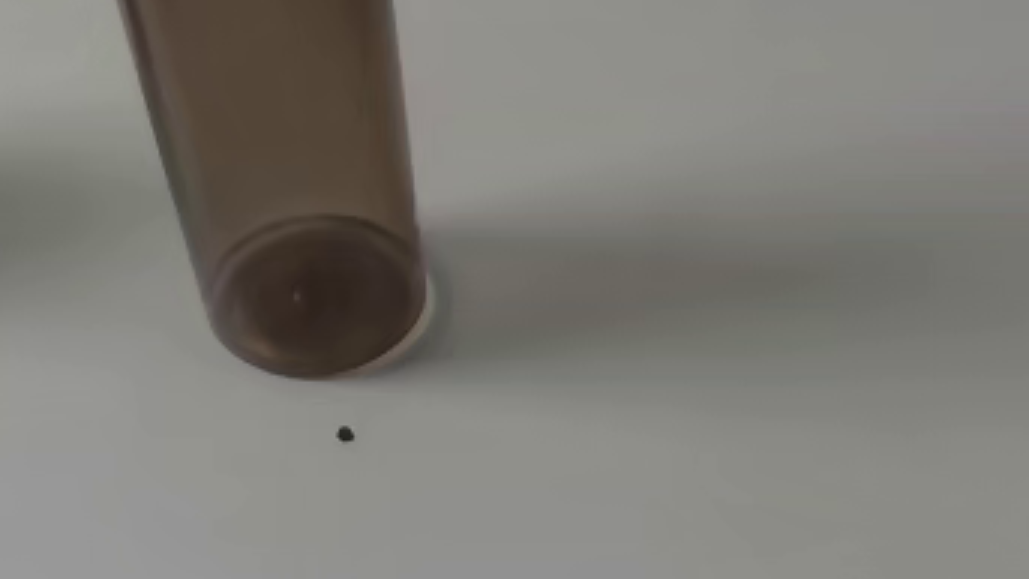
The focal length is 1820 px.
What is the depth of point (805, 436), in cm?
49.2
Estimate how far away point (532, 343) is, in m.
0.51
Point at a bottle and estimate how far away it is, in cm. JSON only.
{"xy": [259, 46], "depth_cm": 40.9}
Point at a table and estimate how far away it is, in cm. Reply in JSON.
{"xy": [946, 439], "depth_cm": 49.4}
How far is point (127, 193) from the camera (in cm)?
54.4
